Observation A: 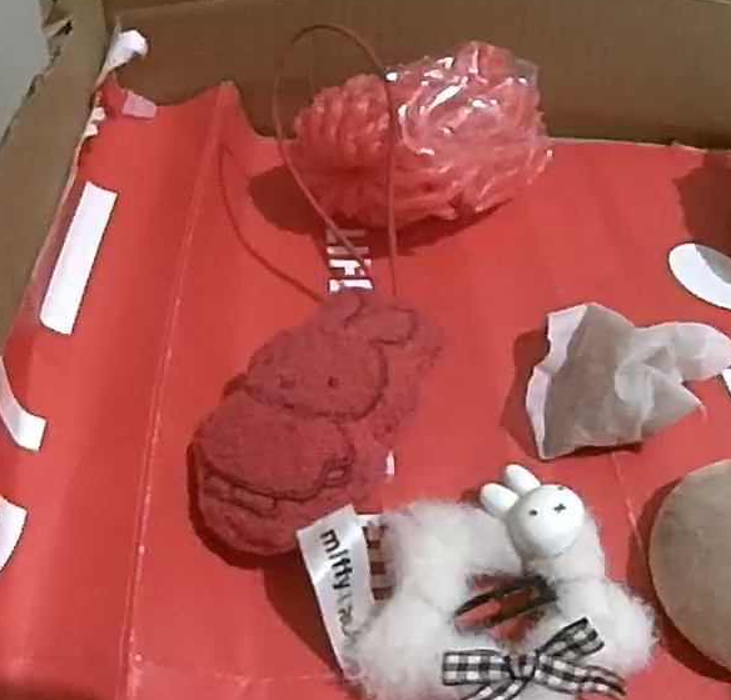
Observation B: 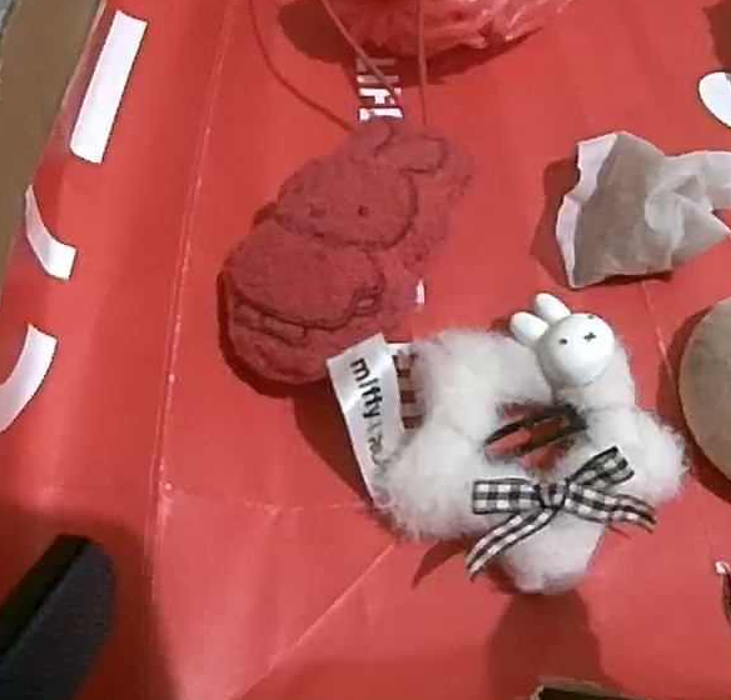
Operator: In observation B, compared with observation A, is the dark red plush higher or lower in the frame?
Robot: Higher
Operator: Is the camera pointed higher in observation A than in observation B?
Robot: Yes
